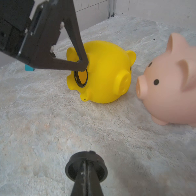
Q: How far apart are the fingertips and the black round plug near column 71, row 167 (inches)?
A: 0.5 inches
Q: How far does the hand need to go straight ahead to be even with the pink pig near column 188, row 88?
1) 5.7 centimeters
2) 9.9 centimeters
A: 1) 5.7 centimeters
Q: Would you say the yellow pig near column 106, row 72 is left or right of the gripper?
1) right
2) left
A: 1) right
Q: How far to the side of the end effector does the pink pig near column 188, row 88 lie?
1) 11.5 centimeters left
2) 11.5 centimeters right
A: 2) 11.5 centimeters right
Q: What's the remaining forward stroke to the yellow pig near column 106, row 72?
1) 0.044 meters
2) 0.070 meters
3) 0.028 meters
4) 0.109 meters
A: 4) 0.109 meters
